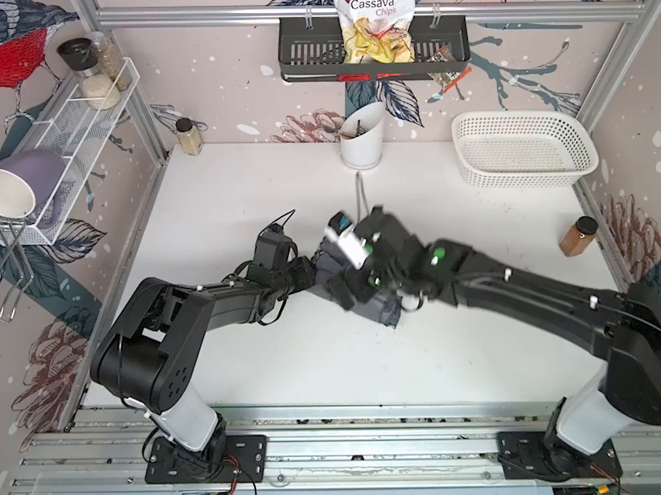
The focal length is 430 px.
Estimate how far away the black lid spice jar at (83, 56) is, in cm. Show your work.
Edges: (70, 39), (96, 74)
Actual size ≈ 8.0 cm
Apparent size = √((96 - 70)² + (74 - 39)²) = 44 px
Distance from the camera = focal length · actual size / apparent size = 430 · 8.0 / 44 = 78.2 cm
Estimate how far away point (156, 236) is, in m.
1.06
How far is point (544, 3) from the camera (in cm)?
96.7
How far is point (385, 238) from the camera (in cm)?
59.9
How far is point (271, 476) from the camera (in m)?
0.74
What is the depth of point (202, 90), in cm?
113.7
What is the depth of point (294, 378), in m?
0.85
